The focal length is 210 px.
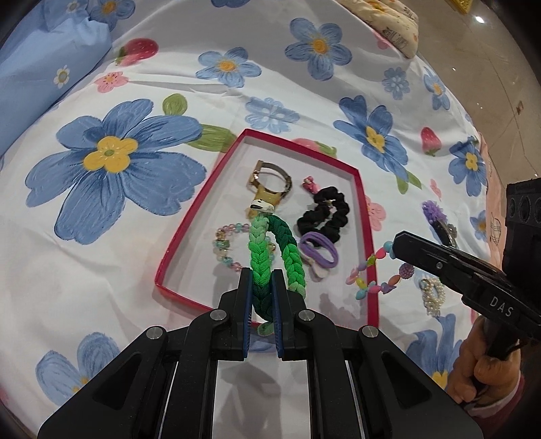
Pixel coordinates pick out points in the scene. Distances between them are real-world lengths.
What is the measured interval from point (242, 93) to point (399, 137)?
50.2 cm

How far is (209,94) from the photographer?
1.147 ft

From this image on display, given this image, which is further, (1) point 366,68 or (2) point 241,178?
(1) point 366,68

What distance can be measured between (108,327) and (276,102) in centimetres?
46.6

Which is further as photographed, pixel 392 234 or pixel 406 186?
pixel 406 186

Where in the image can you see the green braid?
(270, 250)

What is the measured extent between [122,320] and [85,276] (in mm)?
57

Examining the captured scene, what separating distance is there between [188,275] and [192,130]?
225 millimetres

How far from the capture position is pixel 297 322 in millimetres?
75

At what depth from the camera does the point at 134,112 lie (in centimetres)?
27.0

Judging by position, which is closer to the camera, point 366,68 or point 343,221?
point 343,221

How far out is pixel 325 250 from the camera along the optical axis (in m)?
0.242

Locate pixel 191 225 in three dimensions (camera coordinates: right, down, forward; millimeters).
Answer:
(-71, 3, 206)

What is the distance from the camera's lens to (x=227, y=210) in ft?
0.790

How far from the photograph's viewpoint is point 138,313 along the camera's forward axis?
0.142 metres

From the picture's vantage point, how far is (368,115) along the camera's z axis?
0.482 m

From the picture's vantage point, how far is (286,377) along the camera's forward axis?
0.142 metres

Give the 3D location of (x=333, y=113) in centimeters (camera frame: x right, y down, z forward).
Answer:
(18.1, -27.1, 44.9)
